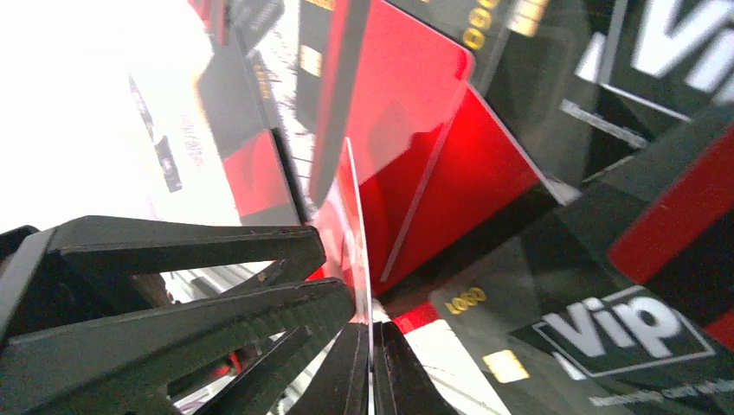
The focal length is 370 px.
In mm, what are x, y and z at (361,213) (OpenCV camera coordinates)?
(-2, 1, 119)

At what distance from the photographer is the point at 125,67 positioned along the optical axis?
0.413m

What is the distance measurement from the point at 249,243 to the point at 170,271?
0.027m

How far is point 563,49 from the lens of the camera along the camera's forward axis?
0.222 feet

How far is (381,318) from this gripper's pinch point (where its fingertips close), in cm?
4.4

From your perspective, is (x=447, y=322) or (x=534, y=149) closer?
(x=534, y=149)

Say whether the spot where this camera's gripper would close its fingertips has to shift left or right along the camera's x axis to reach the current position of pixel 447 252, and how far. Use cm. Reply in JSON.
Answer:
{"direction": "right", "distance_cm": 2.0}

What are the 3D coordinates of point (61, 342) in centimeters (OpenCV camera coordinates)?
(-6.8, 2.9, 8.1)

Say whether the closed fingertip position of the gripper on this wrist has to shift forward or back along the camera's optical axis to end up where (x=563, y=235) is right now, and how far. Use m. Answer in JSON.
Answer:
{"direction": "back", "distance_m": 0.019}

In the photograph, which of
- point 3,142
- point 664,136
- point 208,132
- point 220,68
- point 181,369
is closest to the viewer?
point 664,136

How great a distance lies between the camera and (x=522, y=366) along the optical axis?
0.095 metres

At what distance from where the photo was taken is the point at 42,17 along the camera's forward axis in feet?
1.544

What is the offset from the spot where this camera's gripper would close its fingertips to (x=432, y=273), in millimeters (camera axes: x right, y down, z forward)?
(17, -15, 16)

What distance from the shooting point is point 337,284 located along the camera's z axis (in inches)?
4.46

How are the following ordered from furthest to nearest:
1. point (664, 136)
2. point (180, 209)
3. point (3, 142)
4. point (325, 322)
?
point (3, 142) > point (180, 209) > point (325, 322) > point (664, 136)

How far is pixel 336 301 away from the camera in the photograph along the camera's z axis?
11.0cm

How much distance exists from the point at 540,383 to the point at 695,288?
1.76 inches

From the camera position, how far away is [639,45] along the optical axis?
0.059m

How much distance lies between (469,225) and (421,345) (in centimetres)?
5.3

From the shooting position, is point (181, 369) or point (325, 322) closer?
point (181, 369)

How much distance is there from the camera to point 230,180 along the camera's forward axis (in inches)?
9.27

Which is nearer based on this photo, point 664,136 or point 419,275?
point 664,136

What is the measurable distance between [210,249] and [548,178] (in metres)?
0.102

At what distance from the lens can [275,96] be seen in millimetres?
159

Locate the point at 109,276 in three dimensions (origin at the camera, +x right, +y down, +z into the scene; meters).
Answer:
(-0.081, 0.020, 0.114)

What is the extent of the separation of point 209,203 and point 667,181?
11.57 inches

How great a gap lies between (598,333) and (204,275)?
39.3 cm
